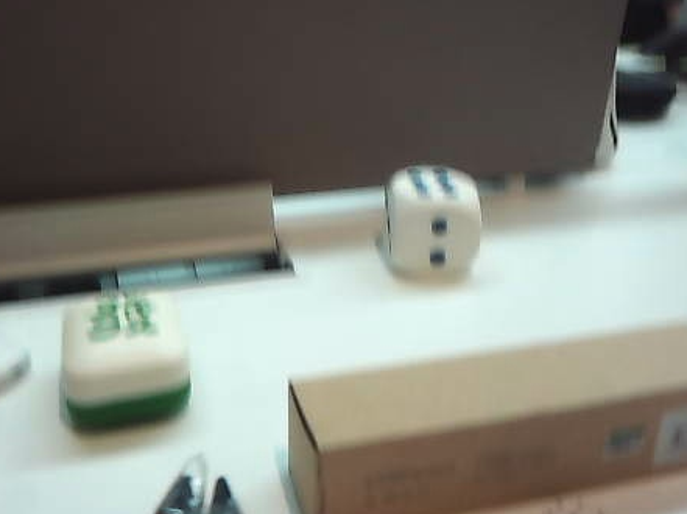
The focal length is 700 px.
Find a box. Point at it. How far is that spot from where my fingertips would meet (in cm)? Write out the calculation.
Where the fingertips would meet: at (199, 506), depth ≈ 9.5 cm
Box: at (505, 424), depth ≈ 40.2 cm
Forward = object depth - fingertip depth = 40.2 - 9.5 = 30.7 cm
Right of the fingertips ≈ 14.3 cm
Down from the fingertips ≈ 7.6 cm
Straight-line distance = √(forward² + right² + down²) = √(30.7² + 14.3² + 7.6²) = 34.7 cm
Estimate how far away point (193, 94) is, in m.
0.726
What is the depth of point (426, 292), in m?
0.659
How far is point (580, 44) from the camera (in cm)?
80.0
